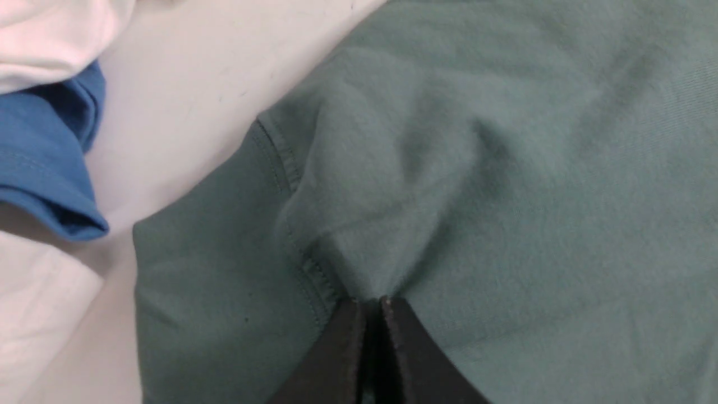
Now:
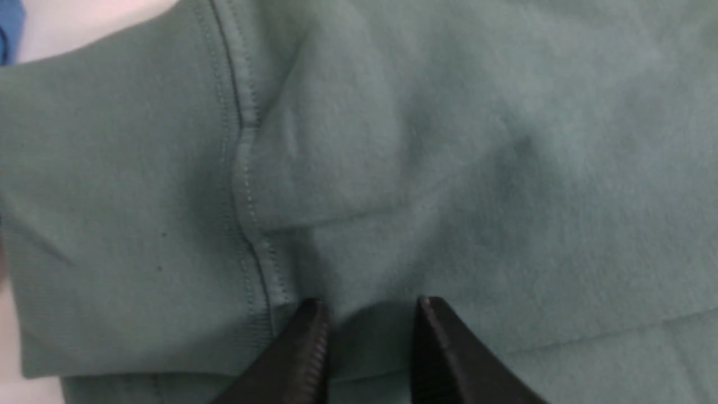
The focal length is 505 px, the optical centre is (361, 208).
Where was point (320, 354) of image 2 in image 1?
on the gripper
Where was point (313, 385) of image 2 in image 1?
on the gripper
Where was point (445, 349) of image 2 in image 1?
on the gripper
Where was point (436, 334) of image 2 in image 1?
on the gripper
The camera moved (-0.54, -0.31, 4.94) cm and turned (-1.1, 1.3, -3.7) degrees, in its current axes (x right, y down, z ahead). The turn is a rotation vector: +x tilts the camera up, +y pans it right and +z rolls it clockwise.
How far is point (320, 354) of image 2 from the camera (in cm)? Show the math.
In image 1: it moves with the camera, so can't triangulate
Depth ≈ 9.8 cm
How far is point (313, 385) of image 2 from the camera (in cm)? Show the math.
In image 1: it moves with the camera, so can't triangulate
Depth ≈ 9.2 cm
